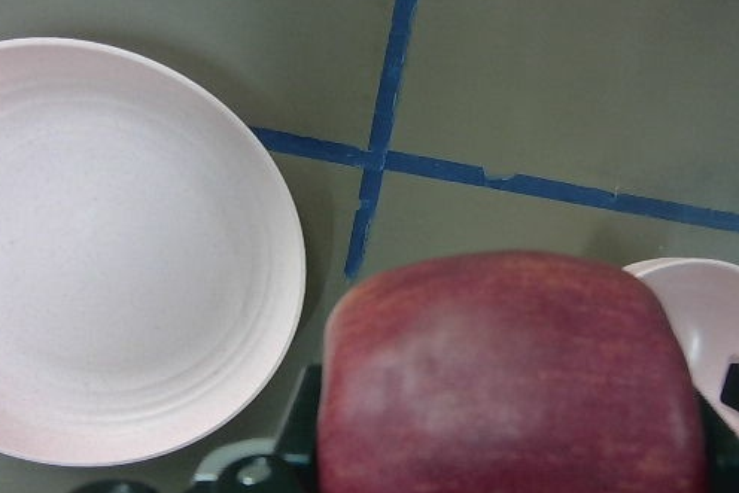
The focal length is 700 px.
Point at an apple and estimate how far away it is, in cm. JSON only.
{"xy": [511, 431], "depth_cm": 11.1}
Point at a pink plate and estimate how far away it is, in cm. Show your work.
Location: (130, 249)
Endpoints: (129, 54), (129, 460)
Size in pixels = 460 − 54 = 406 px
Physical size ≈ 19.4 cm
Distance = focal length × physical size ÷ size in pixels = 700 × 19.4 ÷ 406 = 33.4 cm
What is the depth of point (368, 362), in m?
0.12
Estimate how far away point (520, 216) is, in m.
0.36
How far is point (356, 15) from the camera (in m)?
0.32
